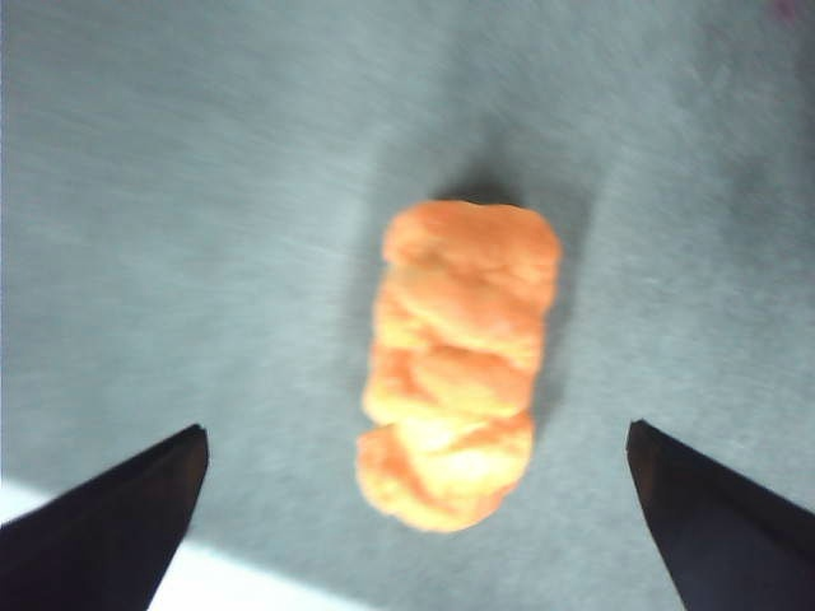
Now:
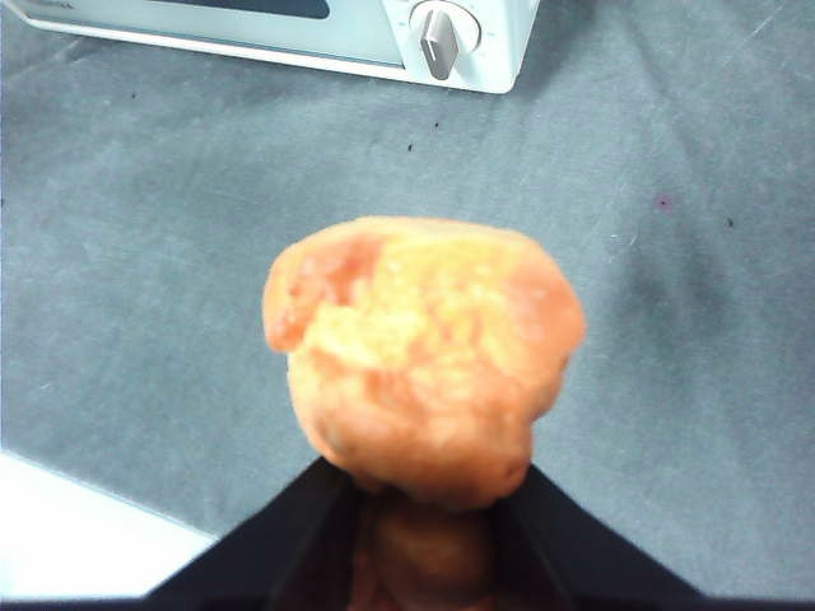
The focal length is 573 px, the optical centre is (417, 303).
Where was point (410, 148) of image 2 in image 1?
out of view
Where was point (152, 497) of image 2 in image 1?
[40, 472]
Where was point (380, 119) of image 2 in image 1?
out of view
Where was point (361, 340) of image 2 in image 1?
moved
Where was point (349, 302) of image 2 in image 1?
moved
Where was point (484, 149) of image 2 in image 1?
out of view
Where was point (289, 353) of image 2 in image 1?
moved
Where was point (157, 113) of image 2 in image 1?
out of view
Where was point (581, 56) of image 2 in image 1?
out of view
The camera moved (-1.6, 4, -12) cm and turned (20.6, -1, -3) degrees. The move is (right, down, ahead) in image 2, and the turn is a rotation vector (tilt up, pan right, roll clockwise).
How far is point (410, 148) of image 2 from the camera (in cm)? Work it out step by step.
Match in image 1: out of view, so can't triangulate
Depth ~ 36.7 cm
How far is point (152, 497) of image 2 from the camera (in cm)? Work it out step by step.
Match in image 1: (40, 472)
Lens distortion: small
Without the rotation = (40, 472) rotated by (-20.6, 1, 3) degrees = (-32, 705)
Shift in y = 705 - 497 = 208 px
Pixels from centre = 705 - 303 = 402 px
Depth = (focal length * move down - pixels from centre * move ahead) / shift = (573 * 4 - 402 * (-12)) / 208 = (2292 - (-4824)) / 208 = 7116 / 208 = 34.2 cm
